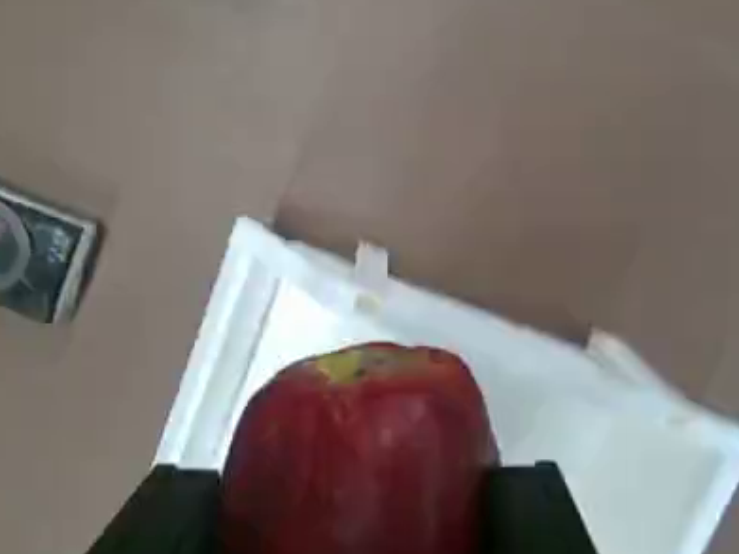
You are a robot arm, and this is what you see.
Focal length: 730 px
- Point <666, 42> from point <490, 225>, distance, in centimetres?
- roughly 12.9 cm
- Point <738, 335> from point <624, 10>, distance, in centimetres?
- roughly 18.6 cm
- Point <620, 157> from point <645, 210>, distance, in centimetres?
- roughly 3.1 cm
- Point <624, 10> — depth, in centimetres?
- Looks like 36.0 cm.
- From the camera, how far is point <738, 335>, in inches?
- Somewhere near 15.4 in.
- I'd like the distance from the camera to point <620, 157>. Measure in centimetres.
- It's roughly 37.4 cm from the lens.
